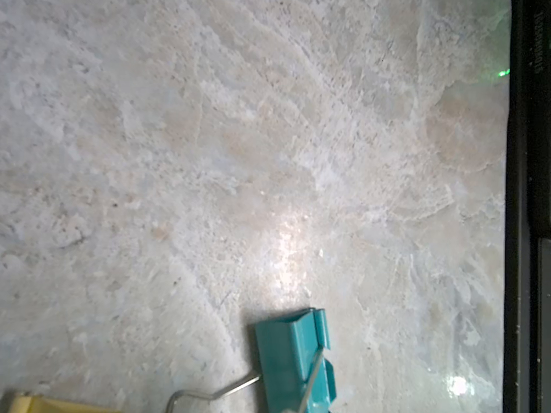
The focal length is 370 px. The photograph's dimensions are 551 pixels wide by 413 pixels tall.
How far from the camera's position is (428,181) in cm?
17.3

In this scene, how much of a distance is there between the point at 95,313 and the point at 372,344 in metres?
0.10

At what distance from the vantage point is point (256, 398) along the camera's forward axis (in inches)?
4.84

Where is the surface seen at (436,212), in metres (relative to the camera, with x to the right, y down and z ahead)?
(0.075, 0.004, 0.172)

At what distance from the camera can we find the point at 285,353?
0.379ft

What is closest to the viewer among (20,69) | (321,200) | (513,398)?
(20,69)

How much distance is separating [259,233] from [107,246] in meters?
0.05

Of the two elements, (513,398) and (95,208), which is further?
(513,398)

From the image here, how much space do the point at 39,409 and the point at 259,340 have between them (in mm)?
64

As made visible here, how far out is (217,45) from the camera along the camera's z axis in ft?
0.46

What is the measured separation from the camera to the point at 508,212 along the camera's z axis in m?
0.20

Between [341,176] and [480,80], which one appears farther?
[480,80]

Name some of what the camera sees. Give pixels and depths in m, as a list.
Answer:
- teal clip (297, 373): 0.113 m

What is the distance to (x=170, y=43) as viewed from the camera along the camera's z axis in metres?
0.13

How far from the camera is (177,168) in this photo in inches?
4.98

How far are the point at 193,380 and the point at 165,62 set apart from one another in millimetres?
100

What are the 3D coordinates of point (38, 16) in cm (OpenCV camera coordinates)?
(-7.0, -5.2, 11.8)

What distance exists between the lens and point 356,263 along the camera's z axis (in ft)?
0.49
